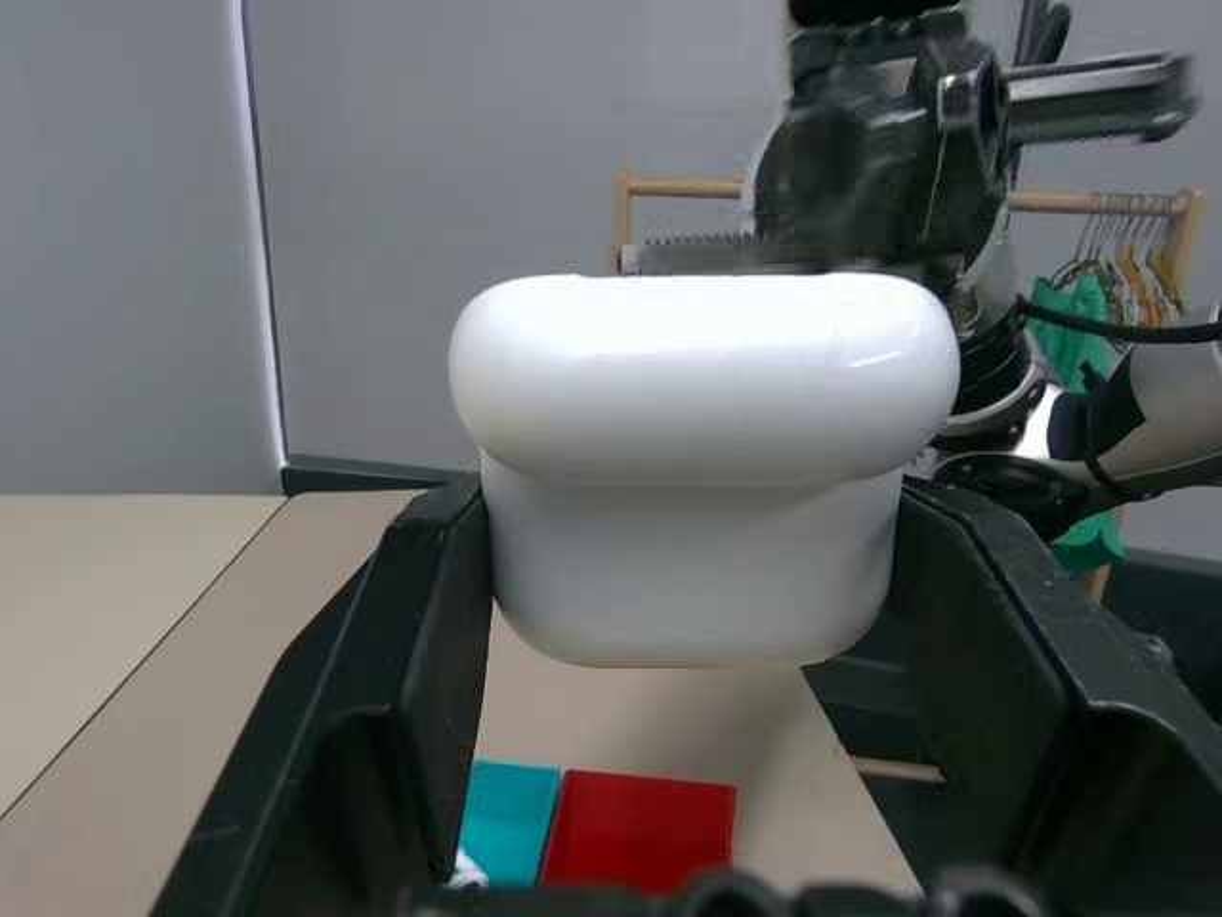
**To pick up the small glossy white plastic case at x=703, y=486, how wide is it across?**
4.6 cm.

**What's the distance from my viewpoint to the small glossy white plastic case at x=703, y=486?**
8.2 cm.

